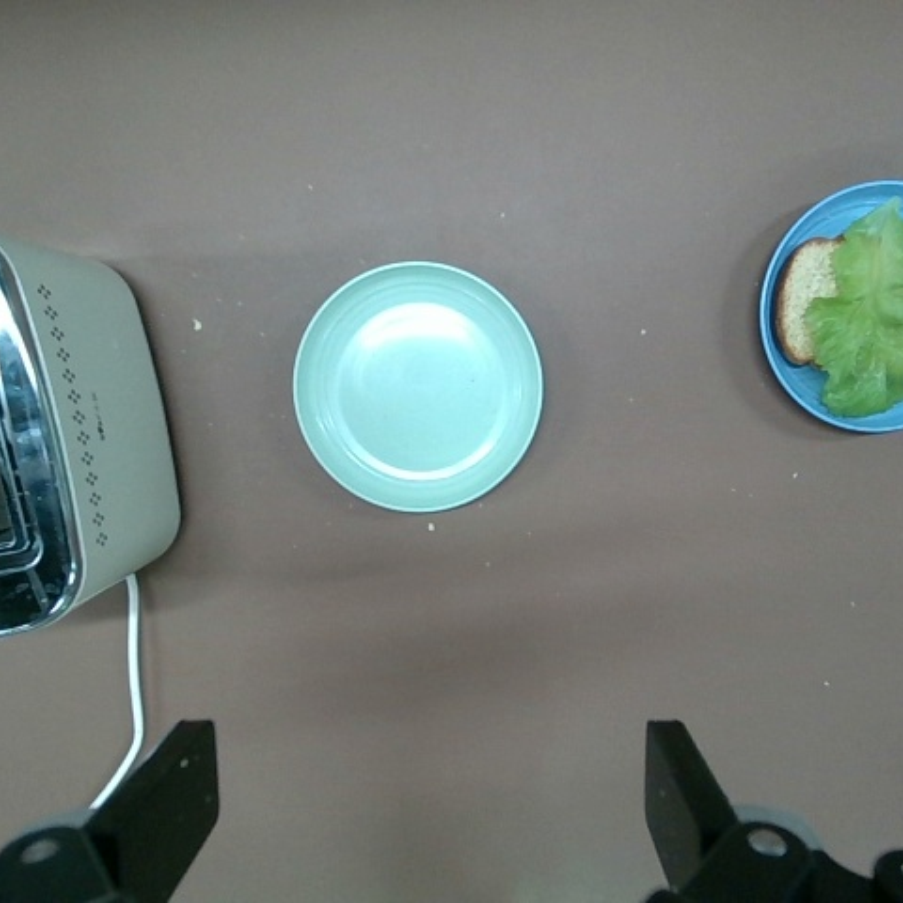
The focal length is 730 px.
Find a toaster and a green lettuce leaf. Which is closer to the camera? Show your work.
Toaster: at (12, 356), depth ≈ 41.9 cm
Green lettuce leaf: at (881, 333), depth ≈ 57.5 cm
Comparison: 41.9 < 57.5
Closer: toaster
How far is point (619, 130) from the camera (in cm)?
58.6
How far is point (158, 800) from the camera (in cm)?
12.2
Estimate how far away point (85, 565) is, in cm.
45.0
